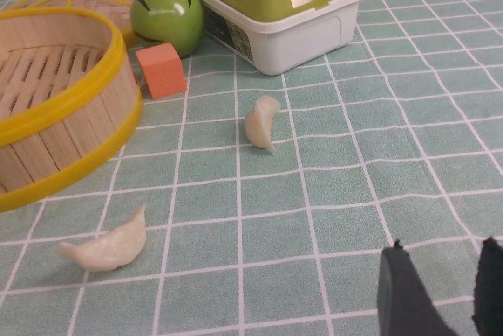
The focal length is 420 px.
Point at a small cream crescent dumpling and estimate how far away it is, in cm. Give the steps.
Pixel: (268, 106)
Opposite edges: (258, 147), (264, 95)
Span in the image = sqrt((264 - 258)^2 + (147 - 95)^2) = 52 px
True span ≈ 4.5 cm
Depth = focal length * true span / span in the image = 420 * 4.5 / 52 = 36.3 cm
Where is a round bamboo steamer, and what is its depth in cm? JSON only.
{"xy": [56, 99], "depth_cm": 29.6}
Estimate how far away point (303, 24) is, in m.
0.391
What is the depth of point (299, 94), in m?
0.396
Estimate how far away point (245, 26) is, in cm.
39.1
